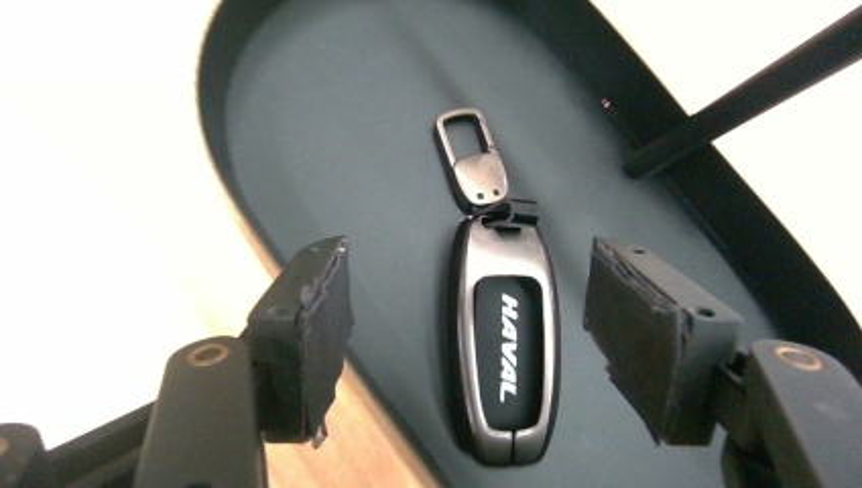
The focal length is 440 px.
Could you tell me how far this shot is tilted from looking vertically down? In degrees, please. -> 14 deg
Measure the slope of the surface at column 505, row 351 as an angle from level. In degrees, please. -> 5 deg
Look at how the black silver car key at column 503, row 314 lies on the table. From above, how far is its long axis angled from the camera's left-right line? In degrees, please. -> 90 deg
